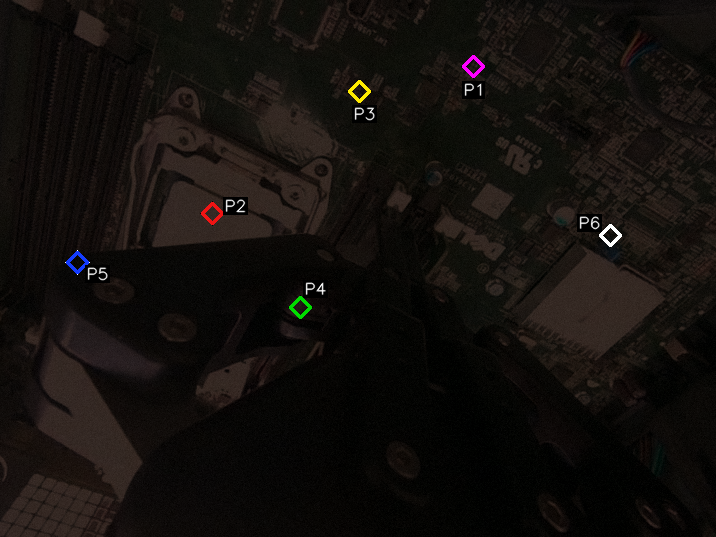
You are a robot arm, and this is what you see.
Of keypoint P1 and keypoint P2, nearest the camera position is keypoint P1.
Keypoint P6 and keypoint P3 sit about 11.9 centimetres from each other.
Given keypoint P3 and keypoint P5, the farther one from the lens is keypoint P3.
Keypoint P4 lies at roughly 11.4 centimetres from the camera.
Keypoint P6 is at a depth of 18.4 centimetres.
